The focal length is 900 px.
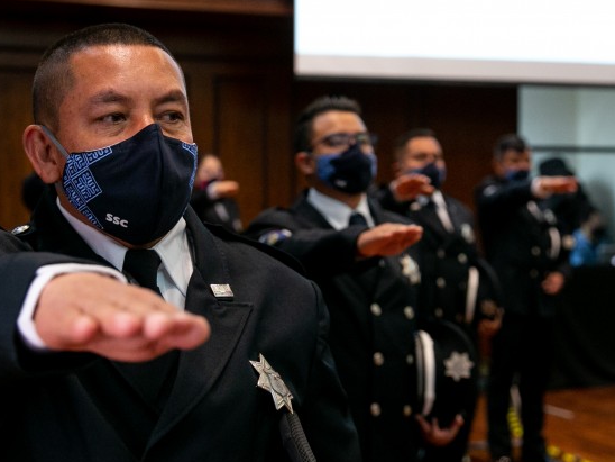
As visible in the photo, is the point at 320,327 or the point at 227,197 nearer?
the point at 320,327

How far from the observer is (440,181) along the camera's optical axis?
4364 mm

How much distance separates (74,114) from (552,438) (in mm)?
4997

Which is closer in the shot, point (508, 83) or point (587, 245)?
point (508, 83)

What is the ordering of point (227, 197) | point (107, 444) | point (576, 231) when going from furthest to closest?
point (576, 231) > point (227, 197) > point (107, 444)

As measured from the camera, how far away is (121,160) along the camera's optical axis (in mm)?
1245

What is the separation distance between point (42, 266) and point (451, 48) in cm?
517

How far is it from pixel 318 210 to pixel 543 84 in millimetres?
3708

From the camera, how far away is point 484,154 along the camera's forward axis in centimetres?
694

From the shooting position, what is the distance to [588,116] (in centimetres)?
931

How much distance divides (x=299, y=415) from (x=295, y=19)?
4468 millimetres

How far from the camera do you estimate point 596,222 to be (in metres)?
8.44

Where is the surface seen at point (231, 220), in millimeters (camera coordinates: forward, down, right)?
(5538, -62, -465)

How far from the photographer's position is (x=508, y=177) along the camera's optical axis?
5.43 m

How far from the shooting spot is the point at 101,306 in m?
0.85

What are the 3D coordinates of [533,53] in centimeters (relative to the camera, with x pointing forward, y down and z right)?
(600, -117, 149)

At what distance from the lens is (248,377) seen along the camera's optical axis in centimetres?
123

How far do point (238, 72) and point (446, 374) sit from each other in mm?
3840

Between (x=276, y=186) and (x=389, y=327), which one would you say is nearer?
(x=389, y=327)

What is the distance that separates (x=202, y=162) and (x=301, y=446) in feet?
15.0

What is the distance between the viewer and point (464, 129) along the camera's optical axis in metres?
6.89

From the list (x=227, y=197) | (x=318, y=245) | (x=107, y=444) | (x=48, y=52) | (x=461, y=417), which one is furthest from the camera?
(x=227, y=197)

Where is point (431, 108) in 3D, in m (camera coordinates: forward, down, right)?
(6.78, -0.92, 0.93)
